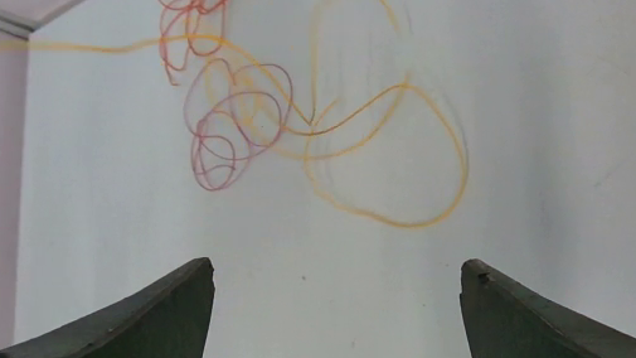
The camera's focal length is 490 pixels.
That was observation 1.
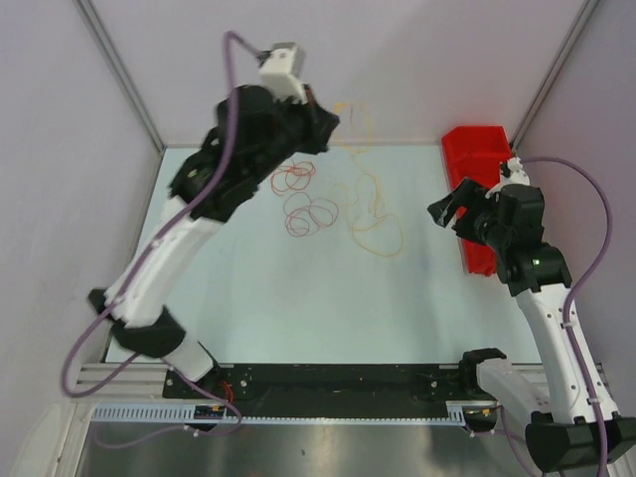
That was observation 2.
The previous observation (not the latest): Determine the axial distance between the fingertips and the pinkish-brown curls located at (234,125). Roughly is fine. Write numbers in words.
thirty-four centimetres
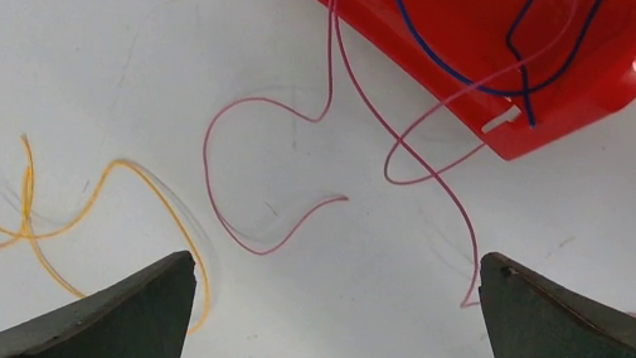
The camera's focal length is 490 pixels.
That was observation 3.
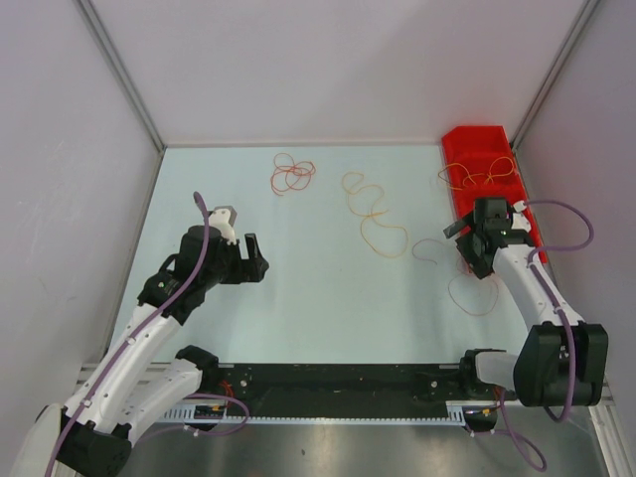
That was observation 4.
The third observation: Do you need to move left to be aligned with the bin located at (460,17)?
no
